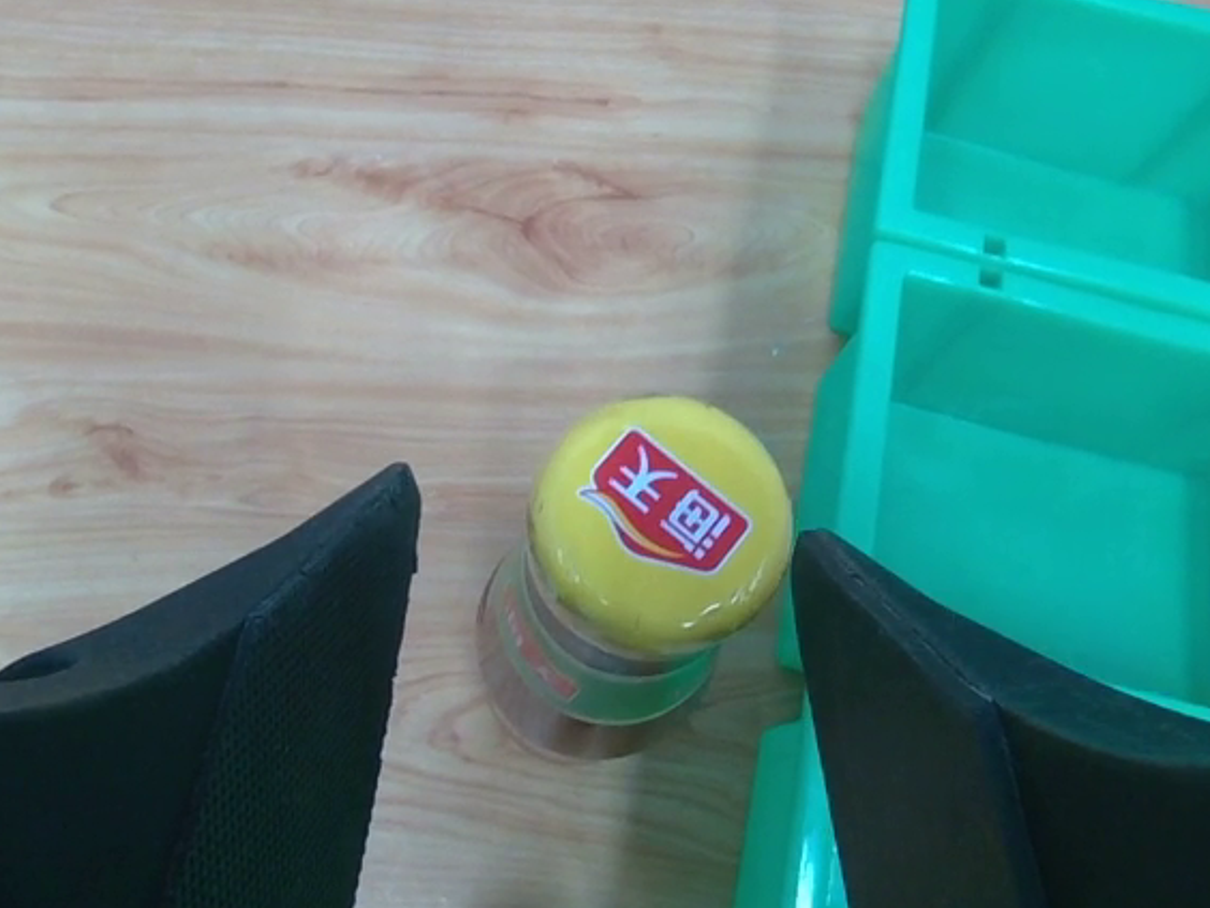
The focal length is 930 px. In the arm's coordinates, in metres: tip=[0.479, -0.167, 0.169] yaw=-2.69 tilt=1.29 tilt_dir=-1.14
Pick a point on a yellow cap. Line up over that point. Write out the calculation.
Yellow cap: at (661, 507)
Spot straight below the gripper: (601, 541)
Error right in the image ~ 0.004 m
Error up in the image ~ -0.008 m (measured in the arm's xy plane; from this camera angle, the point appears above the landing spot)
Image right, in the arm's axes = (cos(yaw), sin(yaw)) = (cos(-2.69), sin(-2.69)) = (-0.900, -0.436)
Image up, in the arm's axes = (-sin(yaw), cos(yaw)) = (0.436, -0.900)
Move = error right * image right + error up * image up = 0.004 * (-0.900, -0.436) + (-0.008) * (0.436, -0.900) = (-0.007, 0.005) m
New position = tip + move = (0.479, -0.167) + (-0.007, 0.005) = (0.472, -0.162) m
Distance to move = sqrt((-0.007)**2 + 0.005**2) = 0.009 m
Lined up to begin with (within 0.02 m)? 0.009 < 0.02, so yes
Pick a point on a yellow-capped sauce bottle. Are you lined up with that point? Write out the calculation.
Yellow-capped sauce bottle: at (644, 572)
Spot straight below the gripper: (601, 541)
Error right in the image ~ 0.002 m
Error up in the image ~ -0.016 m
Image right, in the arm's axes = (cos(yaw), sin(yaw)) = (cos(-2.69), sin(-2.69)) = (-0.900, -0.436)
Image up, in the arm's axes = (-sin(yaw), cos(yaw)) = (0.436, -0.900)
Move = error right * image right + error up * image up = 0.002 * (-0.900, -0.436) + (-0.016) * (0.436, -0.900) = (-0.009, 0.014) m
New position = tip + move = (0.479, -0.167) + (-0.009, 0.014) = (0.470, -0.153) m
Distance to move = sqrt((-0.009)**2 + 0.014**2) = 0.017 m
Lined up (within 0.02 m)? 0.017 < 0.02, so yes
